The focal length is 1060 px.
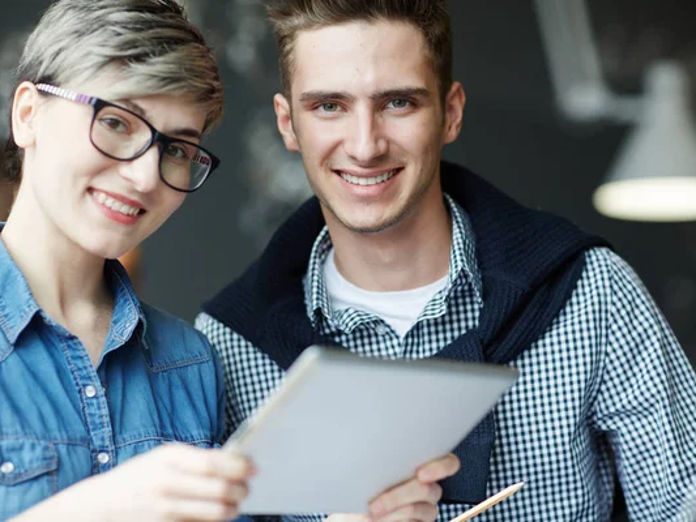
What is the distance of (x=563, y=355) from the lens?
6.81ft

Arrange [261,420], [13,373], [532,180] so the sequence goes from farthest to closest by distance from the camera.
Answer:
1. [532,180]
2. [13,373]
3. [261,420]

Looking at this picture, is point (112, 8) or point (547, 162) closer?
point (112, 8)

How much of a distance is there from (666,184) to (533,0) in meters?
1.02

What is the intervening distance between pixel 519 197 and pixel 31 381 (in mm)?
3354

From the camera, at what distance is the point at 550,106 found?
15.4 feet

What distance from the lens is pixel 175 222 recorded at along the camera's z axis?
176 inches

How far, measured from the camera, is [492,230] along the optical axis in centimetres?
220

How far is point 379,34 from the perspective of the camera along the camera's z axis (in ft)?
6.89

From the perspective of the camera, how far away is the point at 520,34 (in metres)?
4.70

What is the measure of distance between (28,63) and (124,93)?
194 millimetres

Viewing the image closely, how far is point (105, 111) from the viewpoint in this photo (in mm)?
1479

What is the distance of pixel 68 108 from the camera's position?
149cm

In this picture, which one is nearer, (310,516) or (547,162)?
(310,516)

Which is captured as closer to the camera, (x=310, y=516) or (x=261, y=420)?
(x=261, y=420)

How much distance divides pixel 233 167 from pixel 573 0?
66.1 inches

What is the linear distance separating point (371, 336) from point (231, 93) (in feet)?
8.70

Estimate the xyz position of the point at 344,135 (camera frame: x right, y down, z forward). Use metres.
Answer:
(-0.01, -0.25, 2.09)

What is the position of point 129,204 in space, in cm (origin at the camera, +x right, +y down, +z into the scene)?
(-31, -8, 153)

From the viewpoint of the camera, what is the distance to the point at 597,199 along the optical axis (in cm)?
463

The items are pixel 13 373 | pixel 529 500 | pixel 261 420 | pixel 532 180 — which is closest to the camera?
pixel 261 420

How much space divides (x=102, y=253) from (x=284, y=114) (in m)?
0.87

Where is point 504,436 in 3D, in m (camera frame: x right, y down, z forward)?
(0.31, 0.35, 2.09)
